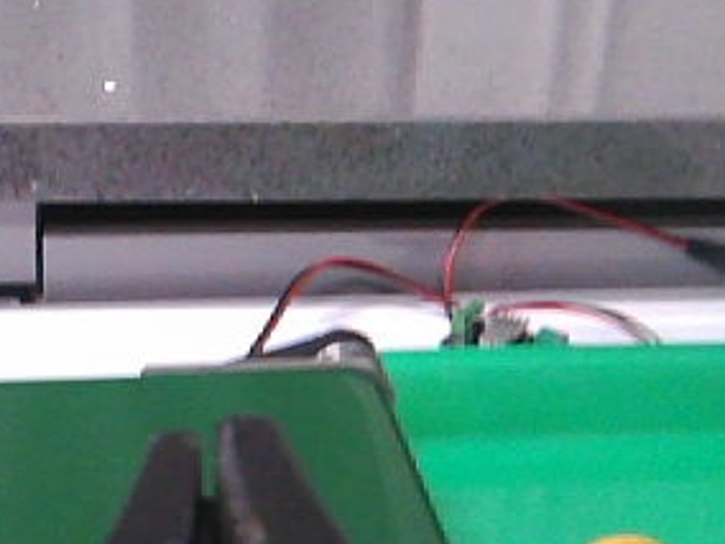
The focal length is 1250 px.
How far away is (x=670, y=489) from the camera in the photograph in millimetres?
484

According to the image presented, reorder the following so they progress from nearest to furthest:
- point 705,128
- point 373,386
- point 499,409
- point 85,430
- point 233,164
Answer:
1. point 85,430
2. point 373,386
3. point 499,409
4. point 233,164
5. point 705,128

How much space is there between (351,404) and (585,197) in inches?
9.55

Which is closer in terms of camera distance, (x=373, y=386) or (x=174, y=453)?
(x=174, y=453)

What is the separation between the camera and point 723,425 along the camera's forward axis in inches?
20.43

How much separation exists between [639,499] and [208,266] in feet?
0.731

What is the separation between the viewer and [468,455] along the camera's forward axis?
0.492m

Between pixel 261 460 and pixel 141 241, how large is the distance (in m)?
0.490

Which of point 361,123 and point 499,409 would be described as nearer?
point 499,409

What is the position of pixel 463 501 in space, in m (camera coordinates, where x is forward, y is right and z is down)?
(0.465, 0.035, 0.081)

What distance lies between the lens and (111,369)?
53.5 centimetres

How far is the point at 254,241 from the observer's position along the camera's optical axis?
0.593m

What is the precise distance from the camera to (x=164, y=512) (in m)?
0.095

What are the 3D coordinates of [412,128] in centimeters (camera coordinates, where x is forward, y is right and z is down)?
(56.6, 2.2, -6.4)

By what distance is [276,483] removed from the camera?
0.327ft

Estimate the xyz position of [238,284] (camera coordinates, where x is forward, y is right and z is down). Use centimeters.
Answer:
(60.1, -5.9, 0.6)

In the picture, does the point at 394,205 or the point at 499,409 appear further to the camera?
the point at 394,205

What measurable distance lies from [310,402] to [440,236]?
0.229 m

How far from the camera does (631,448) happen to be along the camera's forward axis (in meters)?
0.506

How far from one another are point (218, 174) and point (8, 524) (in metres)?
0.257

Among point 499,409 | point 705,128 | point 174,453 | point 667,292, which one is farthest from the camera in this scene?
point 667,292

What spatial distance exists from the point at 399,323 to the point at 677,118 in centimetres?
15.5

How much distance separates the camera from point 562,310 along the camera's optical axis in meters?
0.586
